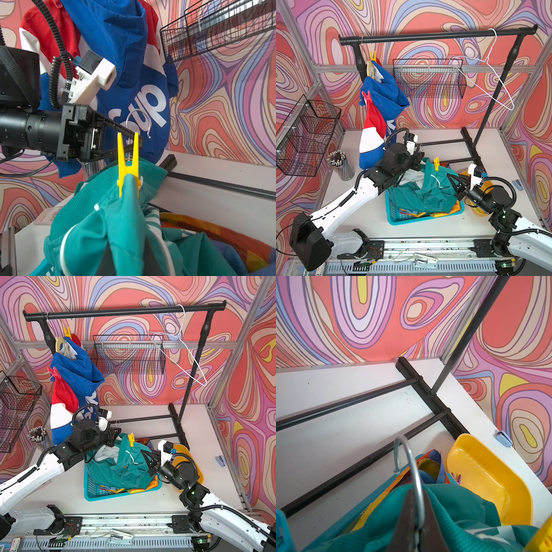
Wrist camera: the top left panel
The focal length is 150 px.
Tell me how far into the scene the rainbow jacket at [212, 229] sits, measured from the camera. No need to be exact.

24 centimeters.

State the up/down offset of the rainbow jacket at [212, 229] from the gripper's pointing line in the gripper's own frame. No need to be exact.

Down: 13 centimeters.

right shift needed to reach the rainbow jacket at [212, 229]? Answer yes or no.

Yes.

